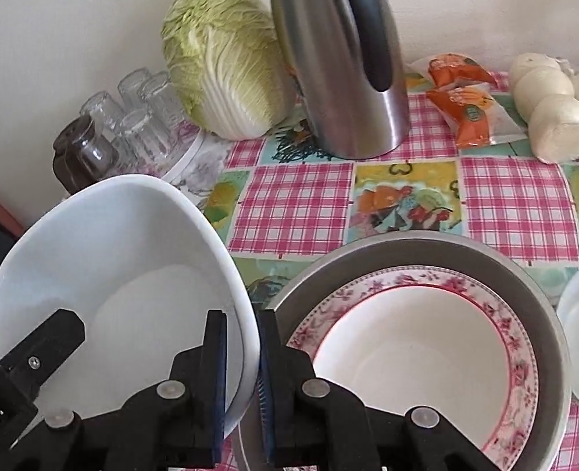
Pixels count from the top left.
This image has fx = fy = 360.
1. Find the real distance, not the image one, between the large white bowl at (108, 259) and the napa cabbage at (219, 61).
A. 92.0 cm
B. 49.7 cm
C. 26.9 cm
C
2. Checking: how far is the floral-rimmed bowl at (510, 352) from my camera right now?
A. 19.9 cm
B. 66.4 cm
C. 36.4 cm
A
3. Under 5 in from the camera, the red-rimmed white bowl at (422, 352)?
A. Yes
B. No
B
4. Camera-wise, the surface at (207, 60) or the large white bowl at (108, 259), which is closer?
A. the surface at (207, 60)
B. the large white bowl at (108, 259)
B
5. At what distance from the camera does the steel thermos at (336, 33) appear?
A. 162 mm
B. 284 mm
B
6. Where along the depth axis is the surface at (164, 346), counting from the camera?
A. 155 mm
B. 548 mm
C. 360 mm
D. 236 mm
A
